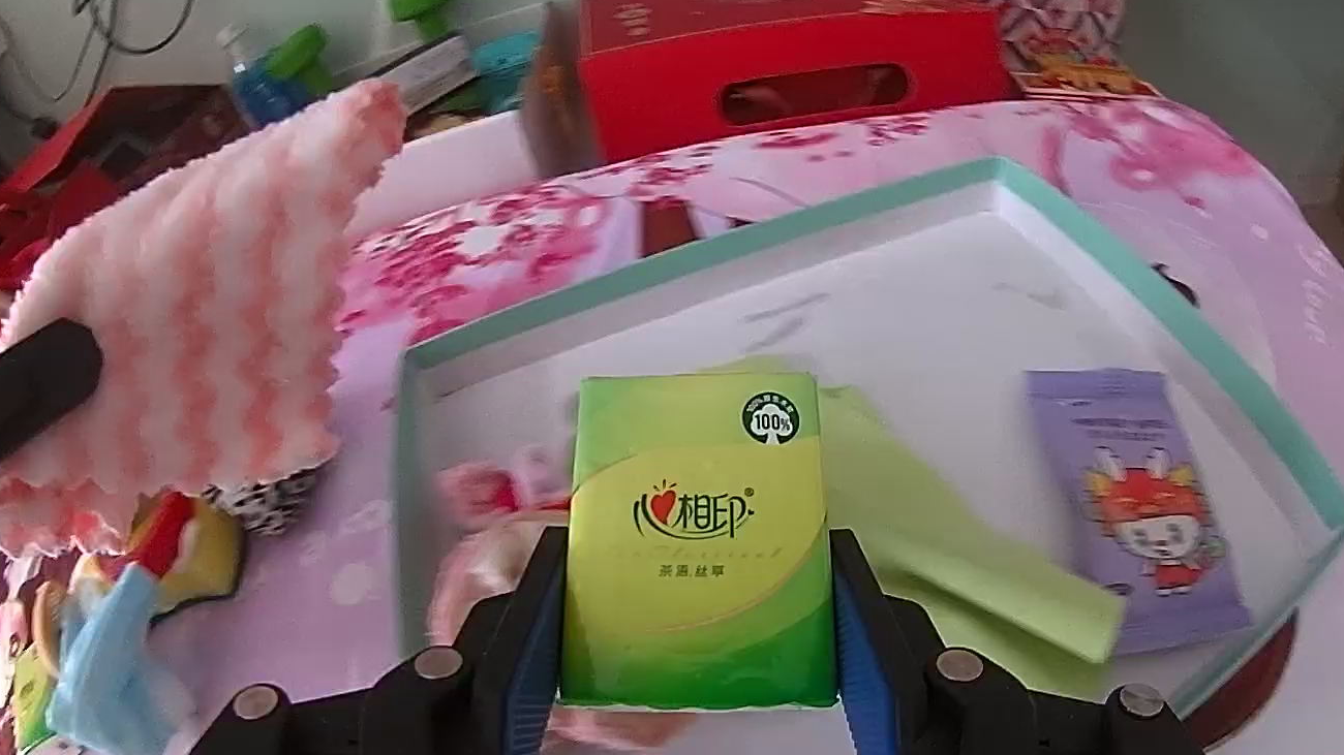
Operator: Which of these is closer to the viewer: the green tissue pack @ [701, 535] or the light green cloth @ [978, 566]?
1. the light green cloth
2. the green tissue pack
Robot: 2
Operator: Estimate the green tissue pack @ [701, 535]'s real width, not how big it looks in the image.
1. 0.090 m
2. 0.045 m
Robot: 2
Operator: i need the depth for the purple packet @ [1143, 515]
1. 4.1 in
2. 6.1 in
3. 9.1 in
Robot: 2
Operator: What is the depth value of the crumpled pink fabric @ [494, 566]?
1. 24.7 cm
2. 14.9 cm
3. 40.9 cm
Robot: 2
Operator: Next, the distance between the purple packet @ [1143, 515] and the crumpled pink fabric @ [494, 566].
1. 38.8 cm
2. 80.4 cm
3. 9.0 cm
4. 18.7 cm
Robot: 4
